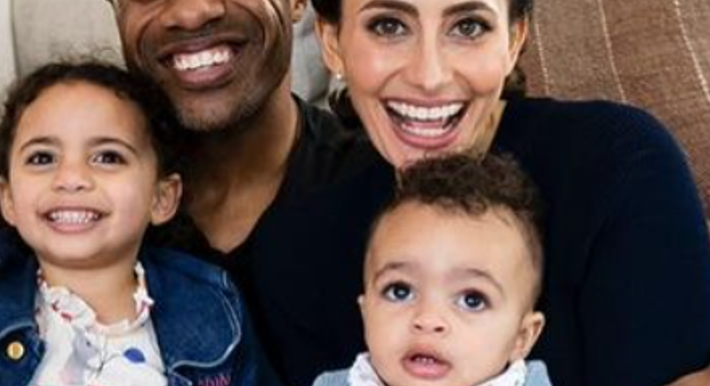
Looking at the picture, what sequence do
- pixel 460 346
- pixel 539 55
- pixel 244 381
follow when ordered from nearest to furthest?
pixel 460 346 < pixel 244 381 < pixel 539 55

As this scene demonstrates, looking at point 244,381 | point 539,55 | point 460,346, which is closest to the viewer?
point 460,346

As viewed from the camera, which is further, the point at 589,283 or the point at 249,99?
the point at 249,99

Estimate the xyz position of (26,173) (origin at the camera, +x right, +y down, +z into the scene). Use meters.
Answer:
(-0.33, -0.02, 1.55)

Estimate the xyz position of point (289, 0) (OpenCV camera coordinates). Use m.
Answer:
(-0.08, -0.24, 1.93)

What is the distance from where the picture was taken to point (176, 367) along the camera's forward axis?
1.53m

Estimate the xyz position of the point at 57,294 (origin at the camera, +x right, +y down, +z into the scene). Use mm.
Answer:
(-299, 102, 1544)

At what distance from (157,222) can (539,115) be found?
1.44 feet

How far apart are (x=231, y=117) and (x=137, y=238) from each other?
274mm

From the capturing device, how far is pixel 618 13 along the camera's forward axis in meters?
2.22

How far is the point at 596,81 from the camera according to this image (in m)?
2.21

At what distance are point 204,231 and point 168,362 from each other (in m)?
0.28

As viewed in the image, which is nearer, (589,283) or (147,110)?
(589,283)

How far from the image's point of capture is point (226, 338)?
1.55 m

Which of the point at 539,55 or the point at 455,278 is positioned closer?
the point at 455,278

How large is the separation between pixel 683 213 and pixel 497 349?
0.63 ft

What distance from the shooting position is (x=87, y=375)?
59.6 inches

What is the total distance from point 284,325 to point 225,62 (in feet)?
1.34

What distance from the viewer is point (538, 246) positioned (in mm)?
1338

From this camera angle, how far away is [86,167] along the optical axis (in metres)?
1.55

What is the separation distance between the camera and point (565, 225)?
4.41ft

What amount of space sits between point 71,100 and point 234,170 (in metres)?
0.33

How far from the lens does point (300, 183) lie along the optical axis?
5.94ft
